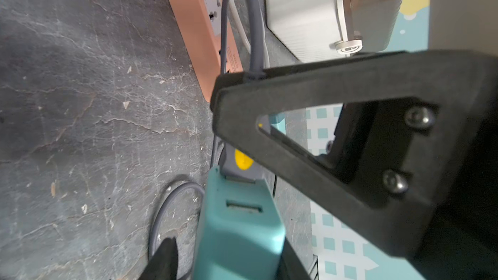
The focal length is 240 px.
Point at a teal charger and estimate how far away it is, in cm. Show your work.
Pixel: (241, 229)
Opposite edges: (195, 249), (278, 265)
Size in the image = √((278 - 195)² + (265 - 249)²) = 85 px
Physical size ≈ 2.5 cm
Distance from the camera = focal length × physical size / size in the image = 240 × 2.5 / 85 = 7.1 cm
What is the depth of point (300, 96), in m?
0.075
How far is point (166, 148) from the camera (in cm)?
20.1
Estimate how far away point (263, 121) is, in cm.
8.4
